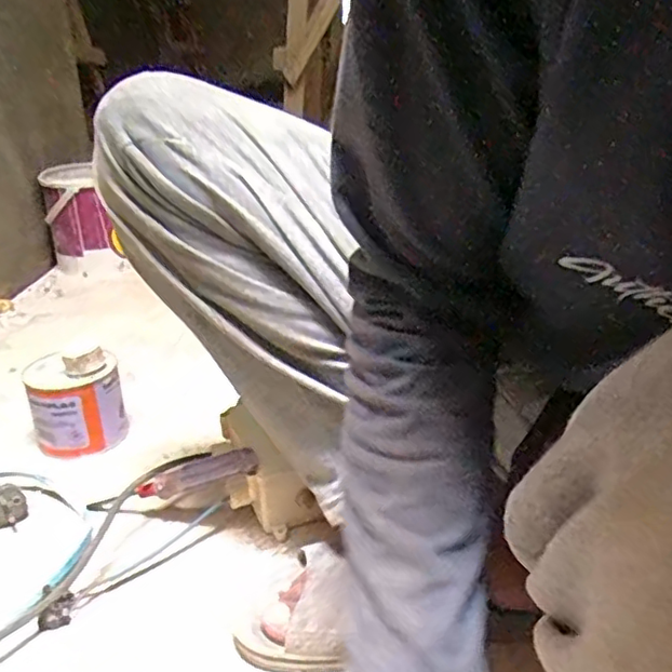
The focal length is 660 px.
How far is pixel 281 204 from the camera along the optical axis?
0.439m

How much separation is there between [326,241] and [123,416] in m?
0.432

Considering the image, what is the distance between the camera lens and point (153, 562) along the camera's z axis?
1.904 ft

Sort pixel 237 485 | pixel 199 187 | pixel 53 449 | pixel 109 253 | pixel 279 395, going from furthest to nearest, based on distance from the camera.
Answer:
pixel 109 253
pixel 53 449
pixel 237 485
pixel 279 395
pixel 199 187

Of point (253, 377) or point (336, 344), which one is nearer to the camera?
point (336, 344)

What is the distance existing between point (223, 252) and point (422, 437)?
210 millimetres

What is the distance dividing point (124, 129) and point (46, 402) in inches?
15.11

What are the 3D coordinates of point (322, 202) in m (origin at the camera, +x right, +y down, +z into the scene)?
(-0.009, -0.090, 0.443)

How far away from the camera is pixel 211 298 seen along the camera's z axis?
0.463 meters

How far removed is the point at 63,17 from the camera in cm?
152.8

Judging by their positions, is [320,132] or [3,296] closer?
[320,132]

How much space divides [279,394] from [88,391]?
11.64 inches

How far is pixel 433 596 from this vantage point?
29.4cm

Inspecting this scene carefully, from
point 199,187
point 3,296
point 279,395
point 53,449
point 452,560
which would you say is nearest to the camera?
point 452,560

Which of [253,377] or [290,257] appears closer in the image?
[290,257]

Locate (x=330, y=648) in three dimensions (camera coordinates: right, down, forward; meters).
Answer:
(-0.004, 0.222, 0.465)

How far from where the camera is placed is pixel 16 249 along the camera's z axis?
1370mm

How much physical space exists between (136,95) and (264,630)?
0.398 m

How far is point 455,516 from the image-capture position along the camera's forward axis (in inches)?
12.21

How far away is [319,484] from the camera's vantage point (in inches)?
20.22

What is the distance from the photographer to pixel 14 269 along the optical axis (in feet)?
4.523

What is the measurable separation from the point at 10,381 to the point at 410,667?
0.817m

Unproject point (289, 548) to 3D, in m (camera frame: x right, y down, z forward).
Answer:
(-0.043, 0.193, 0.596)
